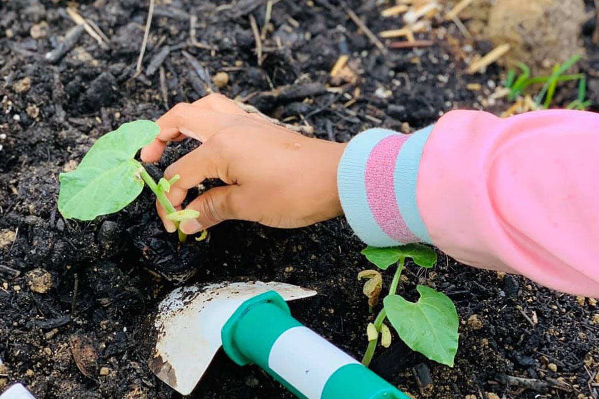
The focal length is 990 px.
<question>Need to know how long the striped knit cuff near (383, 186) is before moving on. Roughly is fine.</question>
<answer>0.06 meters</answer>
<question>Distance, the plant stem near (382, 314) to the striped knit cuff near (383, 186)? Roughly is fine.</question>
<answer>0.08 meters</answer>
